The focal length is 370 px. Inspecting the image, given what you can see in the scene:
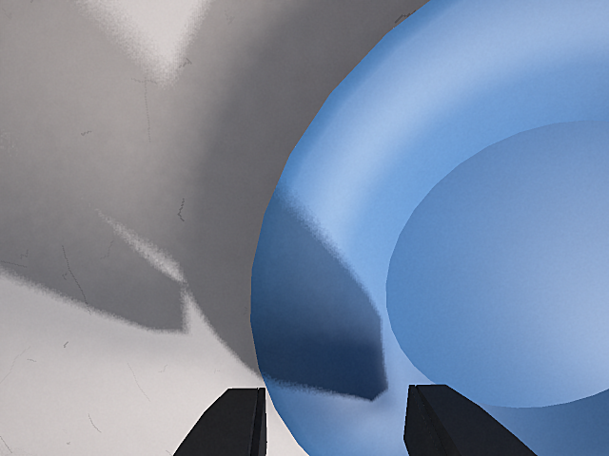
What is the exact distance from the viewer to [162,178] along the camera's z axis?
8.9cm

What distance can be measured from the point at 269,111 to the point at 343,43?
0.021 meters

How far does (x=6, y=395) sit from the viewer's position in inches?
4.57

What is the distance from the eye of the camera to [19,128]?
0.086 metres

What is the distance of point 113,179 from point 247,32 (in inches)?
1.85

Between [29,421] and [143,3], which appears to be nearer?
[143,3]

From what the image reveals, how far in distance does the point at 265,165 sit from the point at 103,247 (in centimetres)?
4.9

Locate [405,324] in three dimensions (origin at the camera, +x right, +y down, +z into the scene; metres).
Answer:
(0.026, 0.025, 0.095)

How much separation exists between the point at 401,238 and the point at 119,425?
0.108 metres

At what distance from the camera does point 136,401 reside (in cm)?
11.5

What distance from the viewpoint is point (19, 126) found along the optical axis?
86 mm

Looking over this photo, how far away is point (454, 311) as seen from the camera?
93 millimetres

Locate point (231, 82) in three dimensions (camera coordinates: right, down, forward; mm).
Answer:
(-16, -32, 80)

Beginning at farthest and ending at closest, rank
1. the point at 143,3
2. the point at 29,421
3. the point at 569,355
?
the point at 29,421 → the point at 569,355 → the point at 143,3

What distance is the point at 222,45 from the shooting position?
7.8 centimetres

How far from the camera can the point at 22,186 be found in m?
0.091
